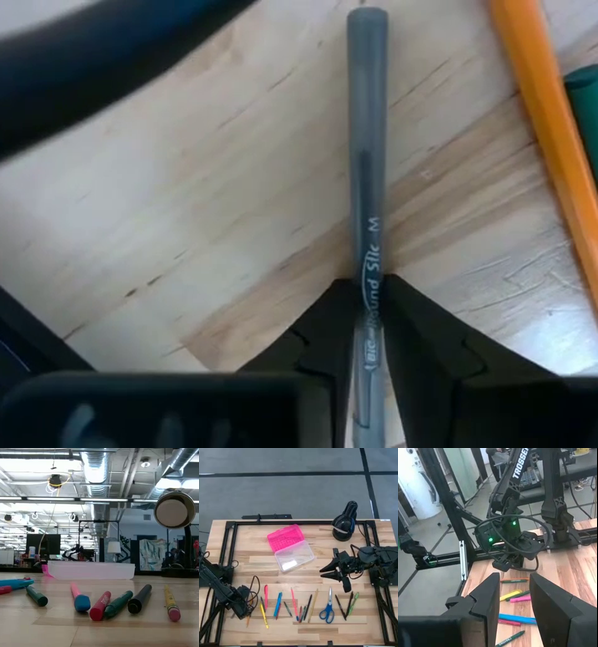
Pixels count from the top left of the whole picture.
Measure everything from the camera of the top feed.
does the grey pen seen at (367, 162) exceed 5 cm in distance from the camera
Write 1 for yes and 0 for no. 1
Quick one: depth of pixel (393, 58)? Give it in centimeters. approximately 7.9 cm
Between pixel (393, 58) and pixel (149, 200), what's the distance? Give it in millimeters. approximately 64 mm
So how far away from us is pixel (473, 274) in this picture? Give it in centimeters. approximately 9.6 cm
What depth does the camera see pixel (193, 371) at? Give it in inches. approximately 4.7 in
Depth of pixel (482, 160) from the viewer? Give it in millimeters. approximately 85 mm
